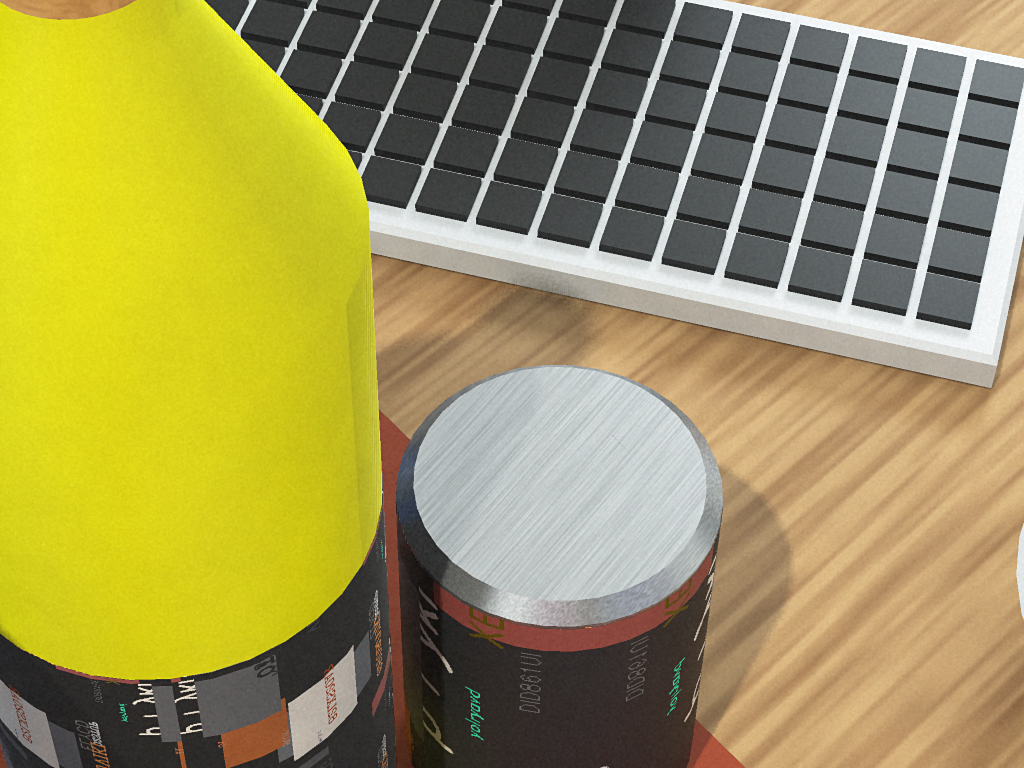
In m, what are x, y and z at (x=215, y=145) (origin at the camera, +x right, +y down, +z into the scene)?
(-0.048, -0.038, 0.393)

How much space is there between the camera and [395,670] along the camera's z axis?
64.6cm

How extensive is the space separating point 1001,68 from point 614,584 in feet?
1.02

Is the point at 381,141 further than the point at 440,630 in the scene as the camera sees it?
Yes

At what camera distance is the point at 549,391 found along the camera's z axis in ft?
1.85

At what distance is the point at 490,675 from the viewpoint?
0.55 metres

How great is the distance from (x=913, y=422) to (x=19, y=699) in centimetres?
30.9

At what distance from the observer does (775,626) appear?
65.7 centimetres

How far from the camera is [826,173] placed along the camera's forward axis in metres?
0.74

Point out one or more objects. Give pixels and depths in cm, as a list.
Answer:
- keyboard (681, 161): 74.4 cm

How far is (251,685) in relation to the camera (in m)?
0.47

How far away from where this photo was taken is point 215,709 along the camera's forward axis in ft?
1.55

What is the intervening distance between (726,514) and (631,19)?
0.19 meters

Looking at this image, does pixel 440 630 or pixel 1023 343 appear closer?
pixel 440 630

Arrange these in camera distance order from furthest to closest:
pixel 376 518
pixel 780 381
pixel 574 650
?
pixel 780 381 → pixel 574 650 → pixel 376 518

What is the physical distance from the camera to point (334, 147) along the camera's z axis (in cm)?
43.2

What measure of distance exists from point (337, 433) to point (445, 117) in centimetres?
33.4

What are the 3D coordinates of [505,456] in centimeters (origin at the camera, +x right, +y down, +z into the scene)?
(-0.1, 1.6, 55.3)
